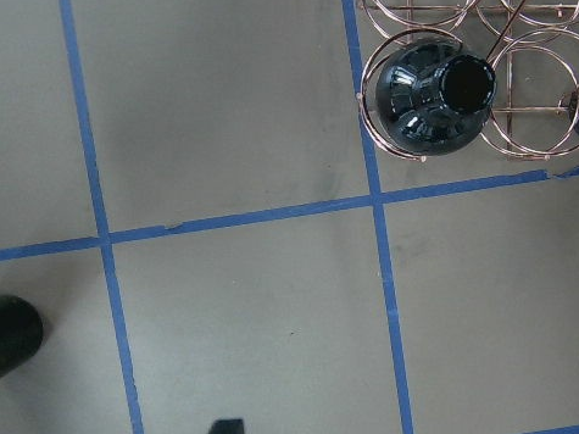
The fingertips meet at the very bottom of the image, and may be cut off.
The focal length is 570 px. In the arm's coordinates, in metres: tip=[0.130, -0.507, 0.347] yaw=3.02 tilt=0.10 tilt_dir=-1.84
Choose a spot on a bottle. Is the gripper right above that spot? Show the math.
Bottle: pixel (10, 323)
Spot straight below the gripper: (381, 277)
Error right in the picture: about -0.313 m
Error up in the picture: about -0.029 m
Picture right, in the arm's axes = (cos(yaw), sin(yaw)) = (cos(3.02), sin(3.02)) = (-0.993, 0.121)
Picture up, in the arm's axes = (-sin(yaw), cos(yaw)) = (-0.121, -0.993)
Move = error right * picture right + error up * picture up = -0.313 * (-0.993, 0.121) + (-0.029) * (-0.121, -0.993) = (0.314, -0.009) m
New position = tip + move = (0.130, -0.507) + (0.314, -0.009) = (0.444, -0.516) m
Length of the move = sqrt(0.314^2 + (-0.009)^2) = 0.314 m
Lined up (within 0.02 m)? 0.314 >= 0.02, so no
